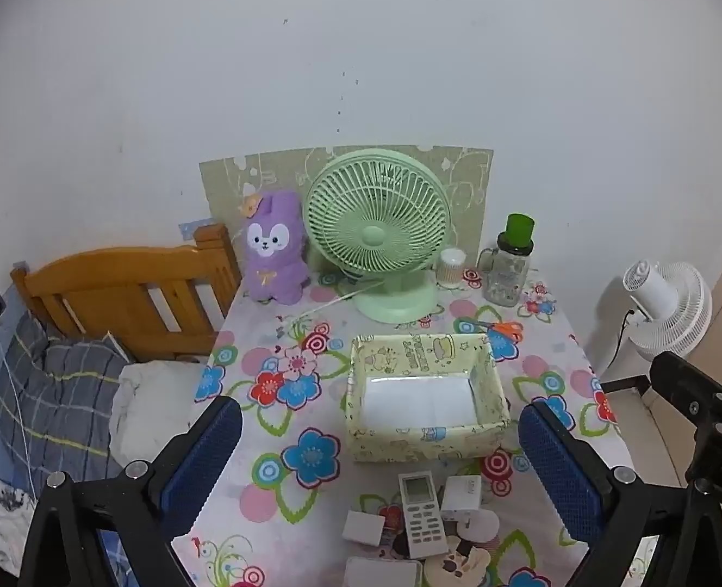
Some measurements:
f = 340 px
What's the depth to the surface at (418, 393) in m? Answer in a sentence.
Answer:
I'd say 0.489 m.
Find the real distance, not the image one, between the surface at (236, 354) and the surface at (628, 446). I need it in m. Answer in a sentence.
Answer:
My estimate is 1.507 m.
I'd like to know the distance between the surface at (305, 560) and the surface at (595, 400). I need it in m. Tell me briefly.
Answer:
About 0.509 m, straight-line.
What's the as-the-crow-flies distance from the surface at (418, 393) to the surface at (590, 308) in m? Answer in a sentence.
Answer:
It's about 0.710 m.
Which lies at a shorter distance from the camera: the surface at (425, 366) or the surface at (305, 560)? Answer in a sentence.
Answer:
That's the surface at (305, 560).
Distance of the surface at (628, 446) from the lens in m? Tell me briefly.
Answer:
About 0.966 m from the camera.
